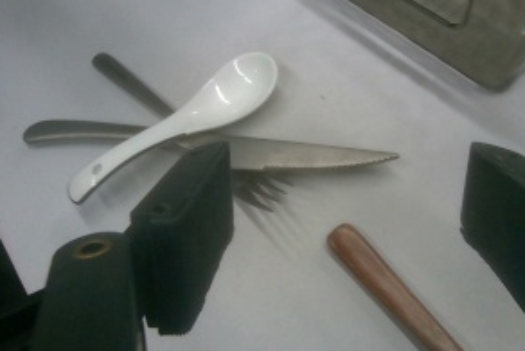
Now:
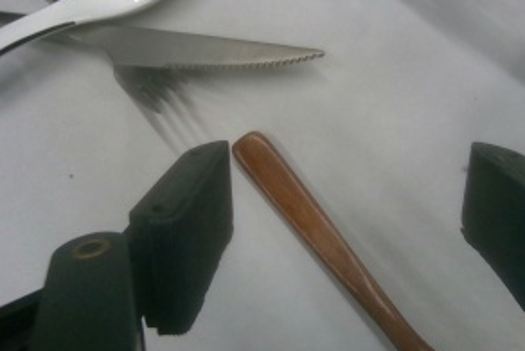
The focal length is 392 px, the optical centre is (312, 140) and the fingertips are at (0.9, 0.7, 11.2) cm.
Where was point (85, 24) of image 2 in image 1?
[193, 134]
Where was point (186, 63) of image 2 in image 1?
[282, 166]
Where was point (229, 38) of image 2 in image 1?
[316, 144]
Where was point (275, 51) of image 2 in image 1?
[358, 154]
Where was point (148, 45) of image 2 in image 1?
[247, 151]
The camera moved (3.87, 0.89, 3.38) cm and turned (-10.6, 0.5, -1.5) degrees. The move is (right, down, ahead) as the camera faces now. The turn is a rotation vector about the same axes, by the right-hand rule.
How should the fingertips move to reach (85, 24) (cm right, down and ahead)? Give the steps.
Match in image 1: (193, 134)
Lens distortion: small
Corrected for the turn = (193, 134) rotated by (10.6, -0.5, 1.5) degrees = (188, 57)
Disparity in x = 188 − 85 = 103 px
Pixels from centre = 188 − 312 = -124 px
Depth = (focal length × move right − pixels from centre × move ahead) ÷ disparity = (392 × 3.87 − (-124) × 3.38) ÷ 103 = (1517.04 − (-419.12)) ÷ 103 = 1936.16 ÷ 103 = 18.8 cm
Right of the camera = (x − centre x) × depth ÷ focal length = (85 − 312) × 18.8 ÷ 392 = -10.9 cm
Down from the camera = (y − centre y) × depth ÷ focal length = (24 − 140) × 18.8 ÷ 392 = -5.6 cm
From the fingertips = (right, down, depth) − fingertips = (-10.9, -5.6, 18.8) − (0.9, 0.7, 11.2) = (-11.8, -6.3, 7.6) cm
Between the fingers? no
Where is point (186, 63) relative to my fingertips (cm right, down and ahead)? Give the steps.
Match in image 1: (282, 166)
Lens distortion: small
Corrected for the turn = (282, 166) rotated by (10.6, -0.5, 1.5) degrees = (279, 92)
Disparity in x = 279 − 186 = 93 px
Pixels from centre = 279 − 312 = -33 px
Depth = (focal length × move right − pixels from centre × move ahead) ÷ disparity = (392 × 3.87 − (-33) × 3.38) ÷ 93 = (1517.04 − (-111.54)) ÷ 93 = 1628.58 ÷ 93 = 17.5 cm
Right of the camera = (x − centre x) × depth ÷ focal length = (186 − 312) × 17.5 ÷ 392 = -5.6 cm
Down from the camera = (y − centre y) × depth ÷ focal length = (63 − 140) × 17.5 ÷ 392 = -3.4 cm
From the fingertips = (right, down, depth) − fingertips = (-5.6, -3.4, 17.5) − (0.9, 0.7, 11.2) = (-6.5, -4.1, 6.3) cm
Between the fingers? no
